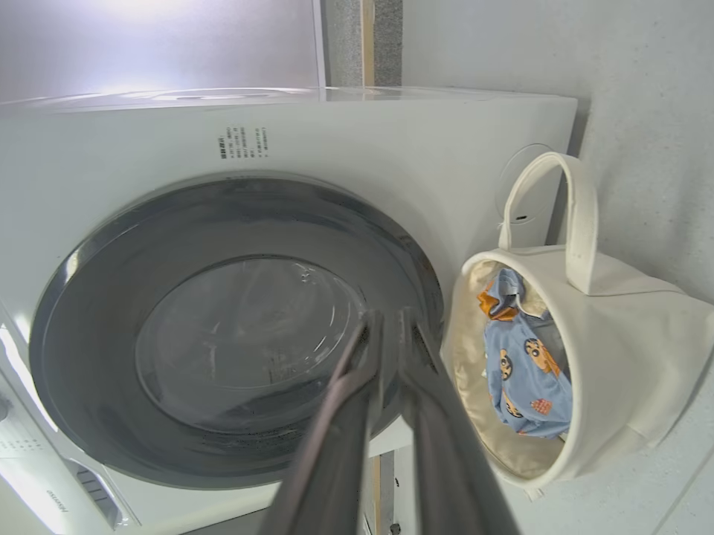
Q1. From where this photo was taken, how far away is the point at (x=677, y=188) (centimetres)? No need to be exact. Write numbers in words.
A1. Thirty-four centimetres.

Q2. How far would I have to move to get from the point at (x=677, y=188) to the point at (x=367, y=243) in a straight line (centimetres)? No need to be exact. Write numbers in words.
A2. Thirty-three centimetres.

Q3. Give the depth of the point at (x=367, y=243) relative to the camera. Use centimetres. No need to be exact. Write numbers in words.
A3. Thirty-nine centimetres.

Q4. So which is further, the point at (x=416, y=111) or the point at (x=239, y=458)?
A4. The point at (x=239, y=458).

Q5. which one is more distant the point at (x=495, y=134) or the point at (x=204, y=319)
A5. The point at (x=204, y=319).

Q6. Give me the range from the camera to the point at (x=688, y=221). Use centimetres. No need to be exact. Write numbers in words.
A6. Thirty-four centimetres.

